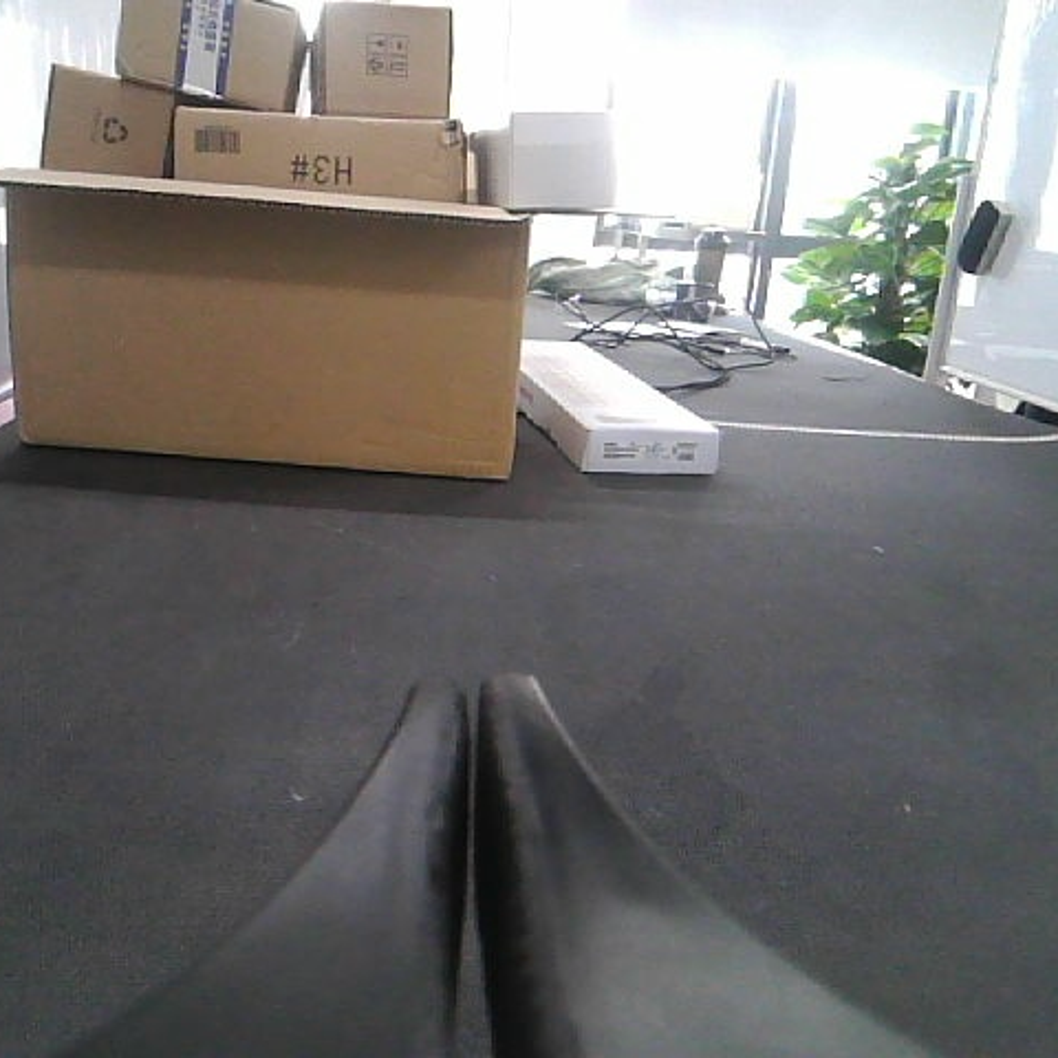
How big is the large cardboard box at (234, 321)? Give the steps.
Real size ≈ 43.9 cm
Edge pixels: (9, 304), (518, 344)
Size in pixels = √((518 − 9)² + (344 − 304)²) = 511 px
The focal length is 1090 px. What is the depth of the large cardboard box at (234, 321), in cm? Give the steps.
Depth = focal length × real size / size in pixels = 1090 × 43.9 / 511 = 93.6 cm
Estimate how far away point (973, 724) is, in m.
0.59
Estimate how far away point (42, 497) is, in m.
0.85
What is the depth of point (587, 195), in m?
0.87
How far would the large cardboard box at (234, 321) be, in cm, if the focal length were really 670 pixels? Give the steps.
Depth = focal length × real size / size in pixels = 670 × 43.9 / 511 = 57.6 cm
